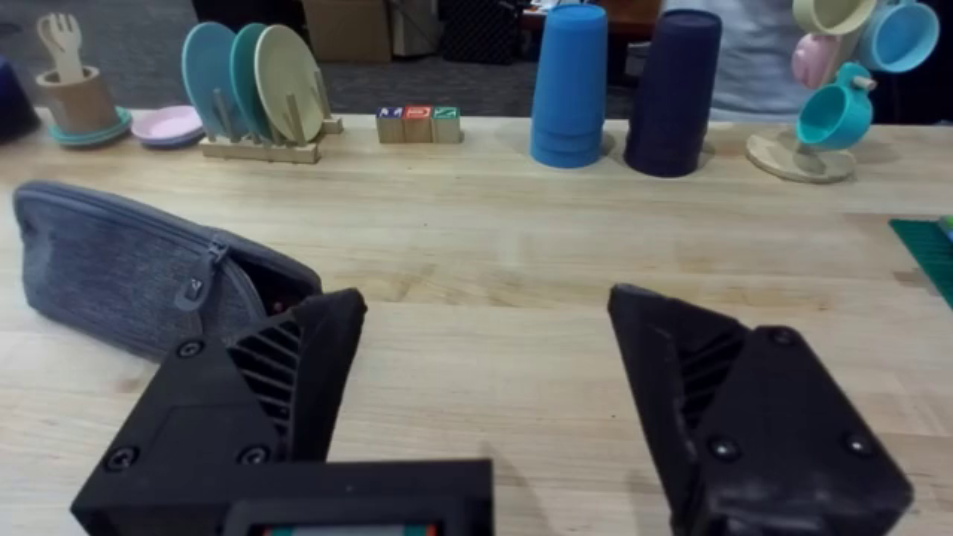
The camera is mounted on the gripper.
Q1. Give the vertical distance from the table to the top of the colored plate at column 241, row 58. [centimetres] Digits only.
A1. 11.9

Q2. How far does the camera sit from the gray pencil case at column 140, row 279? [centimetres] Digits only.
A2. 34.0

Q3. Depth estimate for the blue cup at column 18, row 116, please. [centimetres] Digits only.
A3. 61.2

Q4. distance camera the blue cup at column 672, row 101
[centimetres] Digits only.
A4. 49.5

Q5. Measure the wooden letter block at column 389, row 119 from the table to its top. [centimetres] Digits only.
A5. 3.0

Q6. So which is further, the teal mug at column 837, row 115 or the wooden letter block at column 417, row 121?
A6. wooden letter block

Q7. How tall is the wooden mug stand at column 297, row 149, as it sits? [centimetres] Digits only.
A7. 1.7

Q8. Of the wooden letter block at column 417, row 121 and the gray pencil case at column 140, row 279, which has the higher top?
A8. gray pencil case

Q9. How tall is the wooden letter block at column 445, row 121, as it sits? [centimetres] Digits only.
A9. 3.0

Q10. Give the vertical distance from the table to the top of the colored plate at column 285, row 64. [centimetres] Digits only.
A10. 11.1

